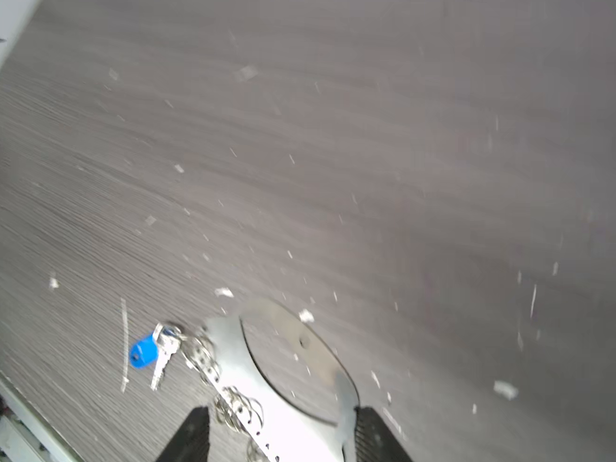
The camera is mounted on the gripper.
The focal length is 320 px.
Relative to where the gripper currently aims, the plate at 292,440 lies 0.008 m to the right and 0.136 m down.
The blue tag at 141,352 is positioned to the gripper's left.
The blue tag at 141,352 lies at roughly 0.284 m from the camera.
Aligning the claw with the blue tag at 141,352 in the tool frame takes 0.125 m to the left and 0.123 m down.
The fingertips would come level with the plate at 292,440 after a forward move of 0.082 m.
